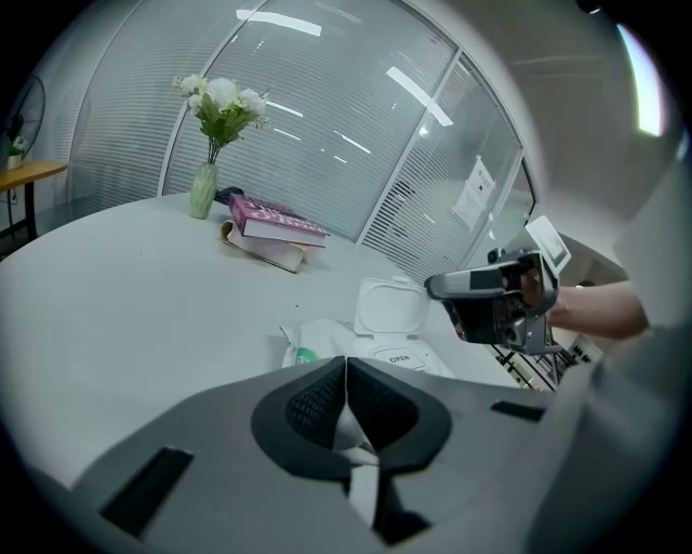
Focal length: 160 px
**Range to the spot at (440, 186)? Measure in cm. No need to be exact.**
89

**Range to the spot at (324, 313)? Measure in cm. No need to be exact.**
23

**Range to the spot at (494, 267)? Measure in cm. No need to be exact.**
13

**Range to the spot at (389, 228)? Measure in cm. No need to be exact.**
94

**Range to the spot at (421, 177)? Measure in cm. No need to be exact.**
83

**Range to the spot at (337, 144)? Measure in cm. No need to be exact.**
65

